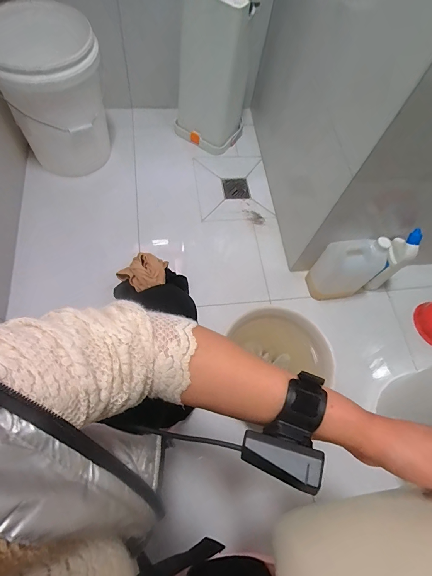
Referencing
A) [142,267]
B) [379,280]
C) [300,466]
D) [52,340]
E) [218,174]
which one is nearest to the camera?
[52,340]

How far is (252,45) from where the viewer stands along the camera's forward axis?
3.613 feet

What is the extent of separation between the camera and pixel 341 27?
988 millimetres

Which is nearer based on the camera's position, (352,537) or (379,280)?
(352,537)

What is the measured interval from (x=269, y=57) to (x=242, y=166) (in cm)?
34.8

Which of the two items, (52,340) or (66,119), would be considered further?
(66,119)

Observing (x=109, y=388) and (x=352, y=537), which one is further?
(x=352, y=537)

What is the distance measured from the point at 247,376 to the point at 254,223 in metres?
0.931

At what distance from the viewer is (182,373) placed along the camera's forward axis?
26.2 centimetres

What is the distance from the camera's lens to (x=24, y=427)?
13.4cm

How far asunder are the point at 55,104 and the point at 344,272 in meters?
0.945

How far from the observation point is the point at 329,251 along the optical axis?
0.894 m

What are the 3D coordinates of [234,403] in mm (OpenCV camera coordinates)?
(16, 106, 274)

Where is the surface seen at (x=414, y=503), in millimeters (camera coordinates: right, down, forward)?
(183, 200, 278)

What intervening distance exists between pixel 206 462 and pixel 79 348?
70.2cm

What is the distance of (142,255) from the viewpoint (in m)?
0.864

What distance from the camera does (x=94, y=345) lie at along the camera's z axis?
0.767 ft

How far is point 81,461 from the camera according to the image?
14.8 centimetres

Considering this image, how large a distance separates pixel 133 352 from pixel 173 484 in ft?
2.240

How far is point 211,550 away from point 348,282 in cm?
77.9

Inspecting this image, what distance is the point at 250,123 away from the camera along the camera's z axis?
1270 millimetres

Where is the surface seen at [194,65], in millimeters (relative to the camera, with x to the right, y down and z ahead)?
(-77, -757, 1111)

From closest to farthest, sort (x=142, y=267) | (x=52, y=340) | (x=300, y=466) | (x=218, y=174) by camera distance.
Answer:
(x=52, y=340) → (x=300, y=466) → (x=142, y=267) → (x=218, y=174)
